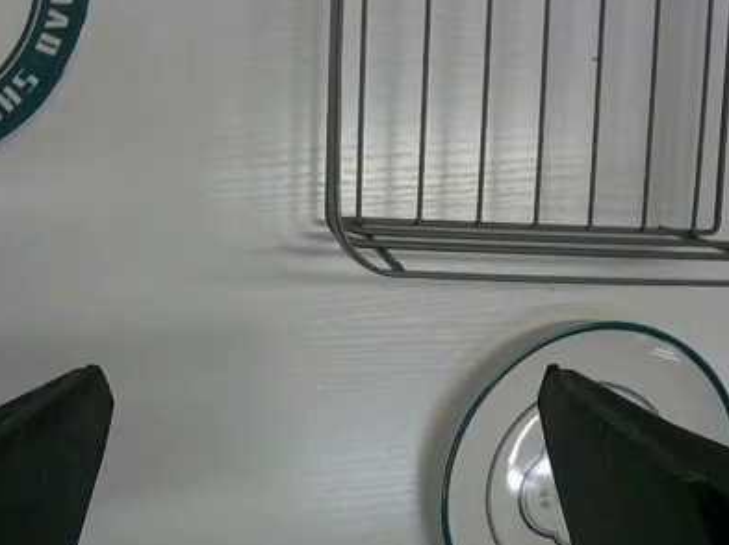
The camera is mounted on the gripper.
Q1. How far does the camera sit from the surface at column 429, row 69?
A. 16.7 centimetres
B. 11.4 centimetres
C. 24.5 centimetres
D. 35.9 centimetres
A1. D

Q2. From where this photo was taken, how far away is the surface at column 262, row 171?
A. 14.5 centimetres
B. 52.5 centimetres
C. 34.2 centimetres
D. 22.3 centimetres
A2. C

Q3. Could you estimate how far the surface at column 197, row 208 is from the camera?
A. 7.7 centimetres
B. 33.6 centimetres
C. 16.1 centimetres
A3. B

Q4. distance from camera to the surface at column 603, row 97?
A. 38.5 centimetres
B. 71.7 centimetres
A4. A

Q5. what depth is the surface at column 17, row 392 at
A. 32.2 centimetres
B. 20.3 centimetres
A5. A

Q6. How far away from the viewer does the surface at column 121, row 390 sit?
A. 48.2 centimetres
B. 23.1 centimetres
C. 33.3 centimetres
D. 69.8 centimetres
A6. C

